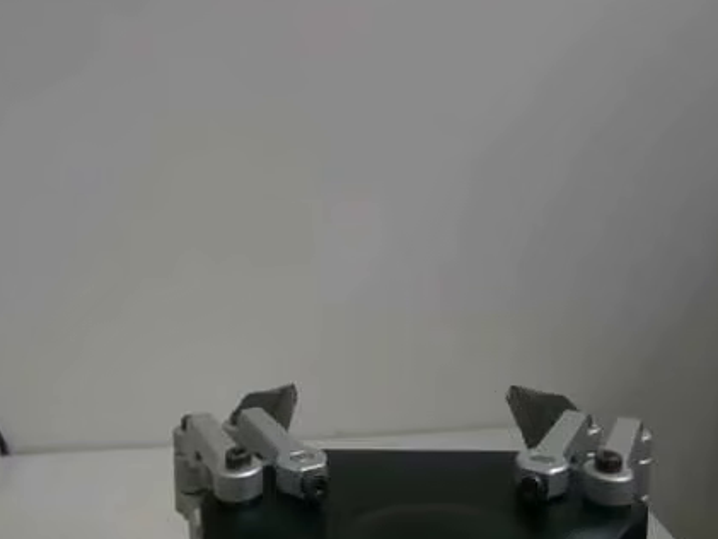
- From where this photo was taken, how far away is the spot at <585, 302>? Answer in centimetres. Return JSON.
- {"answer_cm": 61.0}
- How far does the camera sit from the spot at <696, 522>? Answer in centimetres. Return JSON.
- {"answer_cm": 68.1}
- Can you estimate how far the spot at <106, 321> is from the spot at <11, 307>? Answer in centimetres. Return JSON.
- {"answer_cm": 9.6}
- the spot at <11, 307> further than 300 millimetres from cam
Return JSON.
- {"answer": true}
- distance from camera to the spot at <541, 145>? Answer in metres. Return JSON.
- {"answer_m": 0.570}
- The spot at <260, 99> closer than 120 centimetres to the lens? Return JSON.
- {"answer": true}
